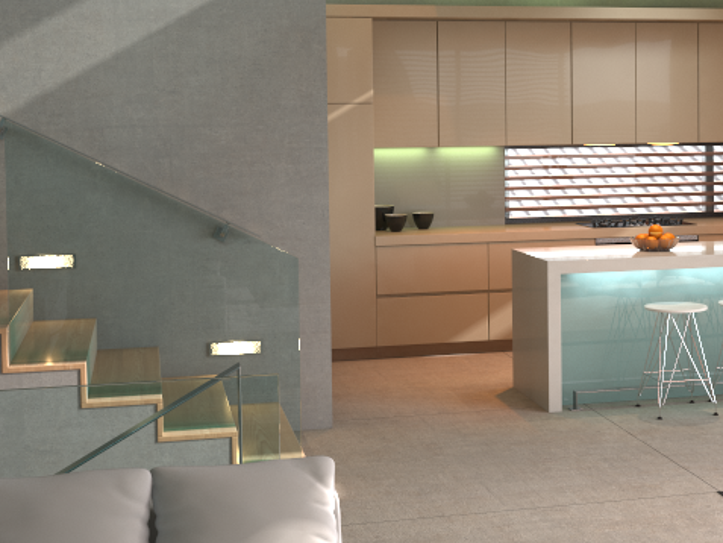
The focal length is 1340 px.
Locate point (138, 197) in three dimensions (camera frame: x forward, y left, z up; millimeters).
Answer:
(6130, 991, 335)

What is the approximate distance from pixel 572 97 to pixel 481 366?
222cm

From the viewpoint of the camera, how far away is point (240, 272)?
6238mm

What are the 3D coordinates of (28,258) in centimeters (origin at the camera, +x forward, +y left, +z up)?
(609, 145, 6)

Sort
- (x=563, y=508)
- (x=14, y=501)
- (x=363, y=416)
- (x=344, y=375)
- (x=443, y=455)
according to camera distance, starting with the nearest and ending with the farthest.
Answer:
(x=14, y=501)
(x=563, y=508)
(x=443, y=455)
(x=363, y=416)
(x=344, y=375)

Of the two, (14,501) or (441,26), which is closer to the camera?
(14,501)

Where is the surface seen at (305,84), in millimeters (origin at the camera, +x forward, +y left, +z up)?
(7511, 312, 1049)

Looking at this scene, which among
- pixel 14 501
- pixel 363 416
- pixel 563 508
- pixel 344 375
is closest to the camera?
pixel 14 501

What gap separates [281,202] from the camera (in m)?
7.56

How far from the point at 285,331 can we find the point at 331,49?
12.3 ft

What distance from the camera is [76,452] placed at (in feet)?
13.4

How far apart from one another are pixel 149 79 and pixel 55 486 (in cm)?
425

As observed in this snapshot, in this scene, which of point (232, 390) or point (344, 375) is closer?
point (232, 390)

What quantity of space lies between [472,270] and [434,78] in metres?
1.46

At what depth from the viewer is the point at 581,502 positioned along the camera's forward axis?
610cm

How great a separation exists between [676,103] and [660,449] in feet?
13.3

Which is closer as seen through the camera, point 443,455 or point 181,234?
point 181,234

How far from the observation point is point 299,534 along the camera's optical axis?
11.5ft

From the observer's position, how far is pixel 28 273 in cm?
609

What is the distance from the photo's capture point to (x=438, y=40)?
9.89 meters

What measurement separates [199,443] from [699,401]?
473 cm

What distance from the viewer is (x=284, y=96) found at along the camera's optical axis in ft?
24.6

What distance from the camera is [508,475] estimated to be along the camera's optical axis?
6610 millimetres
